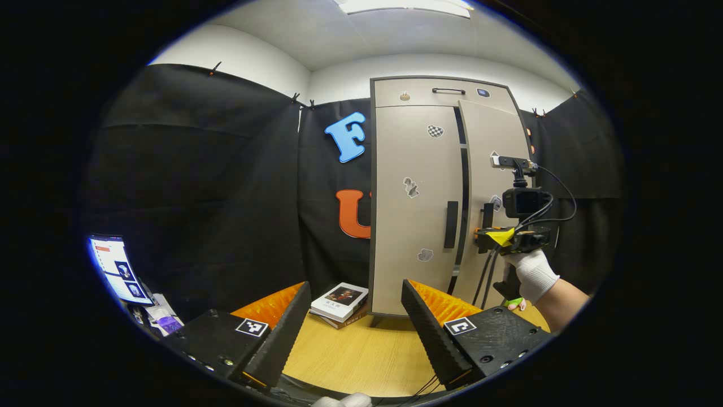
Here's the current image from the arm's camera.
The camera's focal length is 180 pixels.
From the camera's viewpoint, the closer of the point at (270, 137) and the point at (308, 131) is the point at (270, 137).
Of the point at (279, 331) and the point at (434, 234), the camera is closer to the point at (279, 331).
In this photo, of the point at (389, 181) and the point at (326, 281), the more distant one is the point at (326, 281).
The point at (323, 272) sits 111.0 cm from the camera.
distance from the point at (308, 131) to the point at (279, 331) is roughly 123.3 cm
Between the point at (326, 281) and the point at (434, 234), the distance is 90.6 cm.
